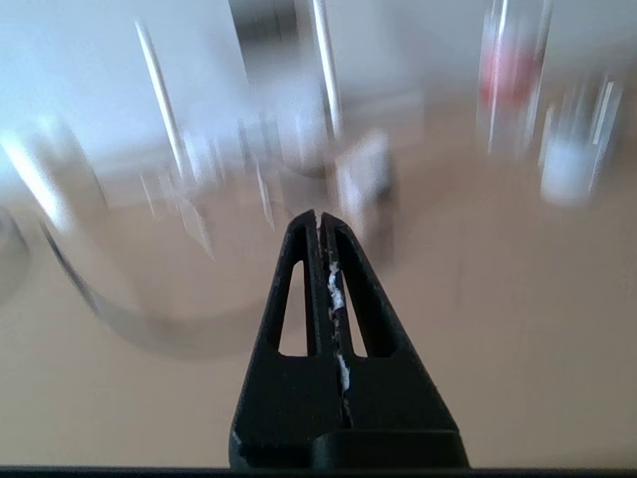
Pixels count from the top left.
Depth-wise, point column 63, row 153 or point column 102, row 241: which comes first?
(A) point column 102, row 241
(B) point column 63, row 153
(A) point column 102, row 241
